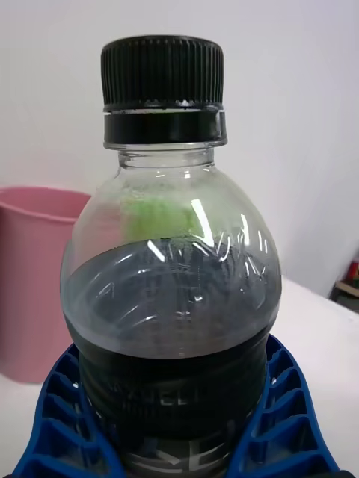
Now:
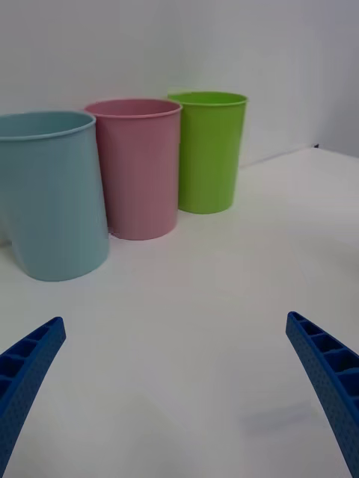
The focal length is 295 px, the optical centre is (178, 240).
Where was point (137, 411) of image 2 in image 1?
out of view
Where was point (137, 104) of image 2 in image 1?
[79, 198]
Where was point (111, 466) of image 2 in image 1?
out of view
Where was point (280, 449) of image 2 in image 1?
out of view
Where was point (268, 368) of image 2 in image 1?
out of view
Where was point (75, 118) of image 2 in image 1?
out of view
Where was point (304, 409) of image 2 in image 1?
out of view
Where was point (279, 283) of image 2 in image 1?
out of view
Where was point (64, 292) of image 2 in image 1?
out of view
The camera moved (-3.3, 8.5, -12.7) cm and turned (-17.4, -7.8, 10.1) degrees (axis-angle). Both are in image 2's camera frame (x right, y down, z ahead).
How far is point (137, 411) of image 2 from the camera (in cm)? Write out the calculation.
In image 1: out of view, so can't triangulate
Estimated depth ≈ 29.7 cm
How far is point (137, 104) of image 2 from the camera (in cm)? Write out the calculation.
In image 1: (79, 198)
Lens distortion: small
With the camera's turn undone = (79, 198) rotated by (17.4, 7.8, -10.1) degrees = (102, 120)
Shift in x = 102 - 137 = -35 px
Pixels from centre = 102 - 178 = -76 px
Depth = (focal length * move right - pixels from centre * move ahead) / shift = (295 * (-3.3) - (-76) * (-12.7)) / (-35) = (-973.5 - 965.2) / (-35) = -1938.7 / (-35) = 55.4 cm
